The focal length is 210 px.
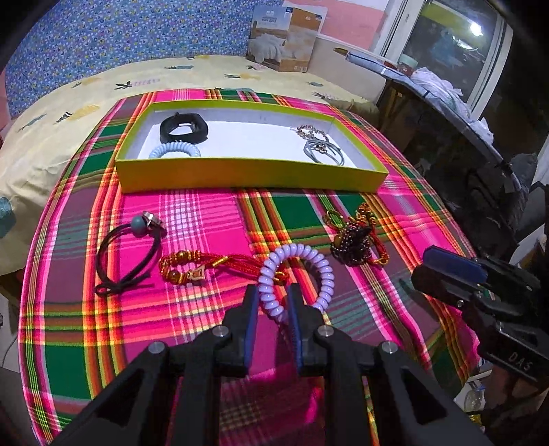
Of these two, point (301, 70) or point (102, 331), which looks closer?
point (102, 331)

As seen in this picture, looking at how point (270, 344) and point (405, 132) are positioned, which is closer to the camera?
point (270, 344)

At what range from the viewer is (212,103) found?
9.28 inches

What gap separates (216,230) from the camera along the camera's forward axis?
0.495 ft

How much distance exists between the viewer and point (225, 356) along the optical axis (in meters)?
0.066

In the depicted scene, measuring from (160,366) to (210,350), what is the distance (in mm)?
20

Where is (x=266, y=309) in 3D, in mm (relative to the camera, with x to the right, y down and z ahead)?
(-3, 45, 122)

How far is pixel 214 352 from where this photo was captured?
2.59 inches

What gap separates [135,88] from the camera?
511mm

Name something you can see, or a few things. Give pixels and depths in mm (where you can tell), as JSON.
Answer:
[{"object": "lilac plastic spiral hair tie", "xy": [296, 274]}, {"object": "lime-green cardboard box", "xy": [254, 178], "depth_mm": 176}]

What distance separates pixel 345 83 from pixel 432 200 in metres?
1.281

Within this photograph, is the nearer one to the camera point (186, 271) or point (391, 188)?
point (186, 271)

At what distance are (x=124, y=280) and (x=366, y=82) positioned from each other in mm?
1529

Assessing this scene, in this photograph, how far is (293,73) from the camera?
1135mm

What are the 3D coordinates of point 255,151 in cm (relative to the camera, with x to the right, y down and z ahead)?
(-1.8, -9.6, 22.6)

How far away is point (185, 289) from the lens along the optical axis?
4.71 inches

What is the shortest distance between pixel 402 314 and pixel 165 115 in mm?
347

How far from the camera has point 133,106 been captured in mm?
252
